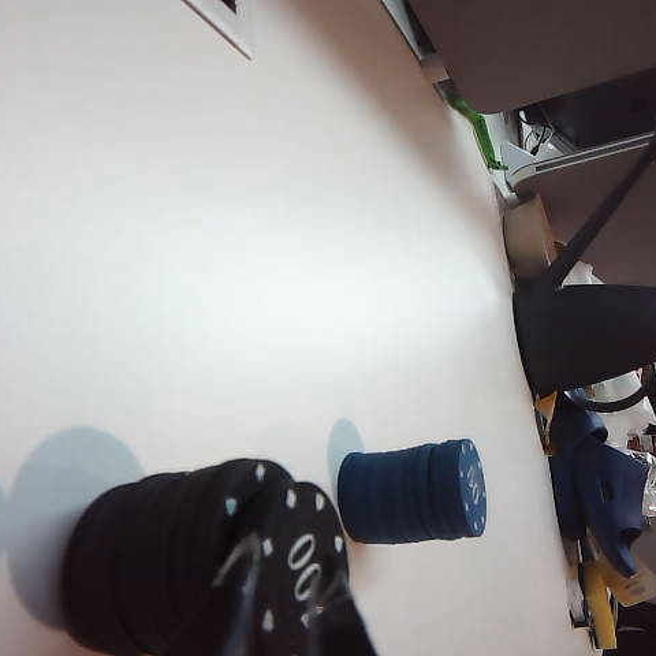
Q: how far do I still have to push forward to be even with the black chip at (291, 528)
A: Roughly 25 mm.
